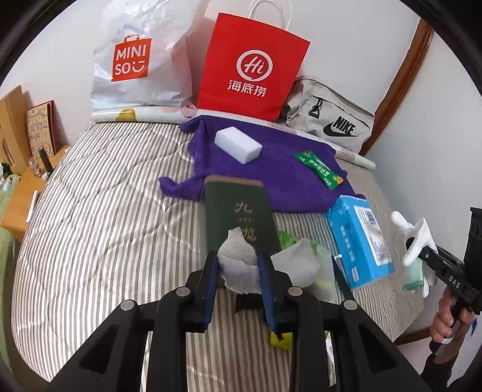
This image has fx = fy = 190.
**Question:** how big is the white sponge lengthwise
(Unit: millimeters) No need to be exact. Number only.
**Answer:** 89

